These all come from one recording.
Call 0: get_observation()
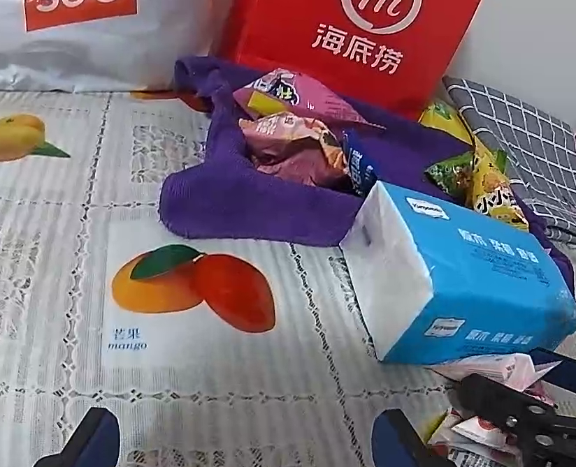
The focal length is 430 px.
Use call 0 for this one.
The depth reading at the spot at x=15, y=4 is 10.0 inches.
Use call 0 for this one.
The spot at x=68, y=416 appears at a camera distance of 5.3 inches.
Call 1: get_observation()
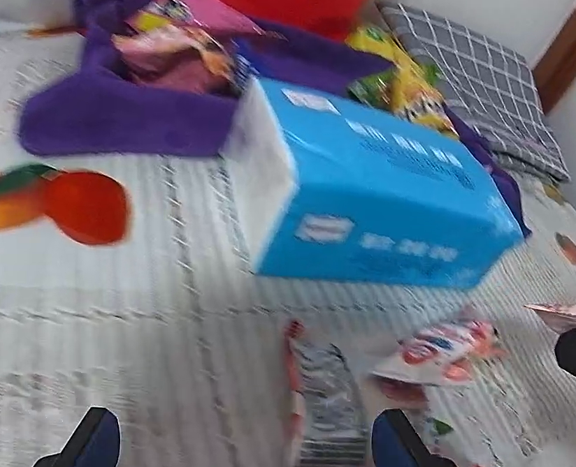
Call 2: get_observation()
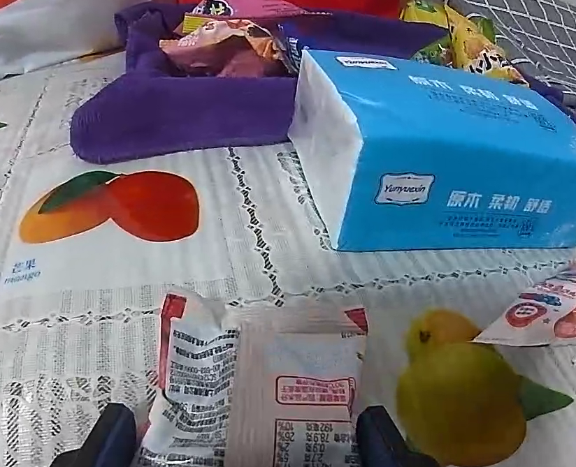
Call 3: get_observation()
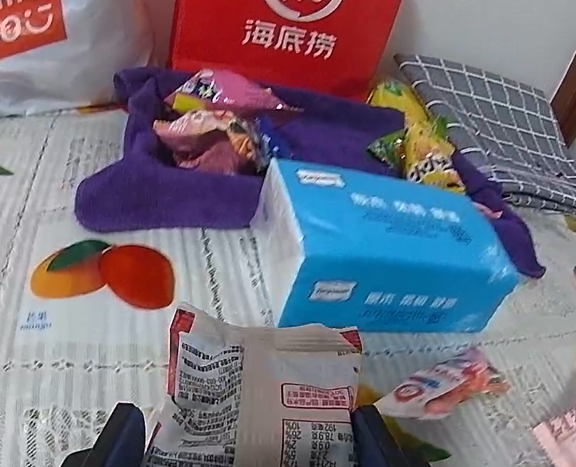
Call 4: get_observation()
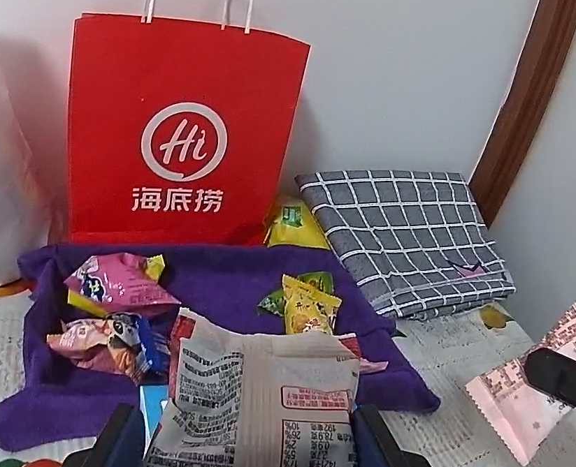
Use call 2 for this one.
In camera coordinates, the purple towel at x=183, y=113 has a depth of 8.2 inches.
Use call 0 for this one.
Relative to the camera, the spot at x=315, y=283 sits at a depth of 9.6 inches.
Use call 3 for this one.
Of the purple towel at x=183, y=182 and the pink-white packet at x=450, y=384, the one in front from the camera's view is the pink-white packet.
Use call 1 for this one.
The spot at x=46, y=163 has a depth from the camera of 7.5 inches.
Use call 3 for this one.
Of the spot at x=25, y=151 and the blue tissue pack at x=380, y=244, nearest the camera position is the blue tissue pack at x=380, y=244.
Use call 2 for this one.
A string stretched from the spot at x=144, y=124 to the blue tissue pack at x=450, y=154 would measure 5.7 inches.
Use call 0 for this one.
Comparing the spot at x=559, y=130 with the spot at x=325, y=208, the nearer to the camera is the spot at x=325, y=208.
